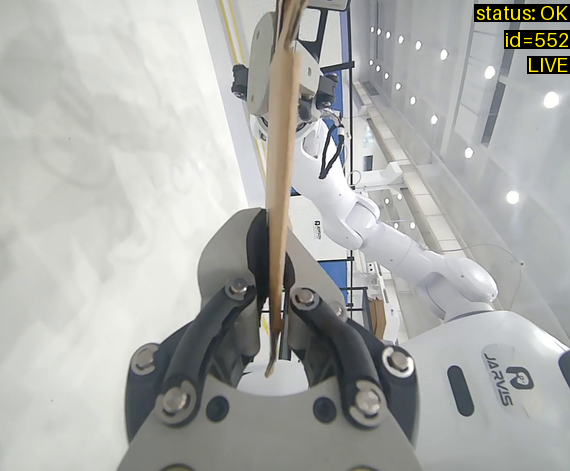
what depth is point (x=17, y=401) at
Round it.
0.15 m
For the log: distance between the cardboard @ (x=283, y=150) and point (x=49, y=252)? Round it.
0.21 m
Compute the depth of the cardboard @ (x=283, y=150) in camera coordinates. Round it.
0.07 m
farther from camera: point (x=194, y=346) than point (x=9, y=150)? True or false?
false
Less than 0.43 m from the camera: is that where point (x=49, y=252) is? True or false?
true
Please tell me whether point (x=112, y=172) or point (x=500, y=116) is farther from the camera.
point (x=500, y=116)
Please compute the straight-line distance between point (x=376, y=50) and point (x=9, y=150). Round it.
8.50 m
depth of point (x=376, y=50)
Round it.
6.58 m
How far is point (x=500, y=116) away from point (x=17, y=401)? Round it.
5.62 m
